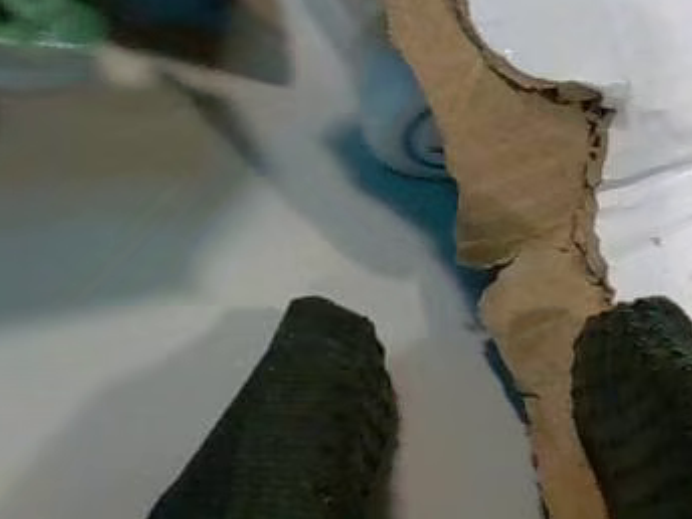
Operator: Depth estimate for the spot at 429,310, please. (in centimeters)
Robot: 11.2 cm
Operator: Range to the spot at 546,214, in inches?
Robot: 4.5 in
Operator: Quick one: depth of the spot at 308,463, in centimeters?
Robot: 7.2 cm
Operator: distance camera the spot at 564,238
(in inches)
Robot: 4.5 in
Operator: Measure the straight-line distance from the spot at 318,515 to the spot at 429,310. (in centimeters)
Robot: 4.9 cm
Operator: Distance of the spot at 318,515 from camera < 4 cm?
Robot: Nope
